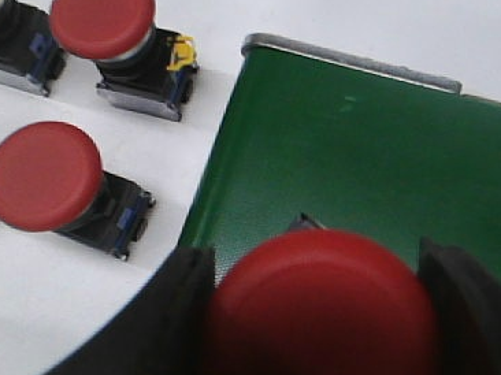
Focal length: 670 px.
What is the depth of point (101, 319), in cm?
27.5
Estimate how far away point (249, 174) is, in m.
0.226
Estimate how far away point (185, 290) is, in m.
0.101
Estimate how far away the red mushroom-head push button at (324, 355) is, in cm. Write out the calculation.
Actual size ≈ 3.6 cm
Endpoints: (203, 355), (435, 355)
Apparent size = 435 − 203 = 232 px
Distance from the camera = focal length × actual size / apparent size = 670 × 3.6 / 232 = 10.4 cm
